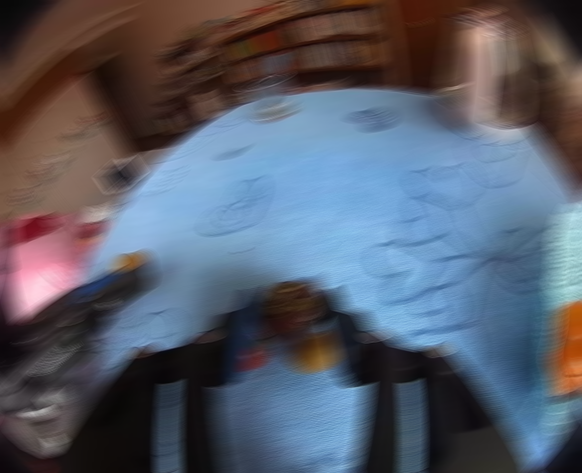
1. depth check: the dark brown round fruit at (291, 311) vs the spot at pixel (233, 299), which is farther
the spot at pixel (233, 299)
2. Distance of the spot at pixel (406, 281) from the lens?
approx. 14.1 cm
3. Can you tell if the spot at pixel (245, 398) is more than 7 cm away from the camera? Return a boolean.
true
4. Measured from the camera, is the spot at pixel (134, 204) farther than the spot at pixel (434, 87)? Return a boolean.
false
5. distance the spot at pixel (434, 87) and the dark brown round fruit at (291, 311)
approx. 197.9 cm
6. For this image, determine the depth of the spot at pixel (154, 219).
approx. 27.6 cm
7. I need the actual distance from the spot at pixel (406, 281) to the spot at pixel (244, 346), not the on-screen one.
approx. 11.8 cm
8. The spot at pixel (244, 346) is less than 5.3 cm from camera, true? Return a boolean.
false
